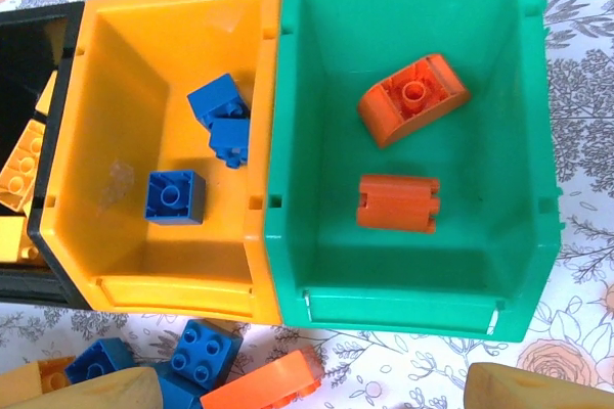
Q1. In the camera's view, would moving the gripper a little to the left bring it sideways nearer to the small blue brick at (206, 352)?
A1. yes

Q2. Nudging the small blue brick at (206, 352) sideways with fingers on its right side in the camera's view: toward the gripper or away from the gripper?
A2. away from the gripper

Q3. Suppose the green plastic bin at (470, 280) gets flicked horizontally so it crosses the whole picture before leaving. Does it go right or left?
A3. left

